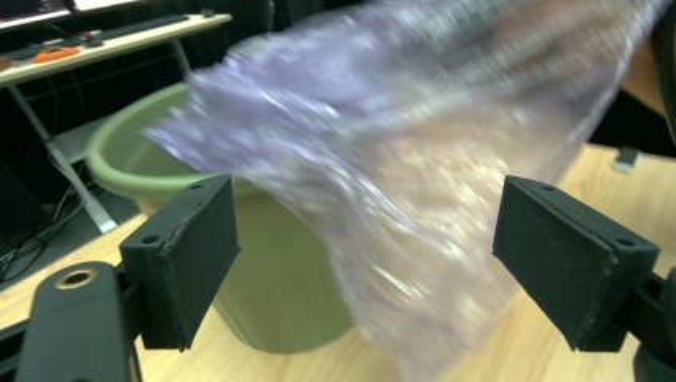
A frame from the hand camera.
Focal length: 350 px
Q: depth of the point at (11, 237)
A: I'd estimate 1.57 metres.
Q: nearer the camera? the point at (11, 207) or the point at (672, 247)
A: The point at (672, 247) is closer.
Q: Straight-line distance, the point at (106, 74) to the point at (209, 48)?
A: Estimated: 0.57 metres.
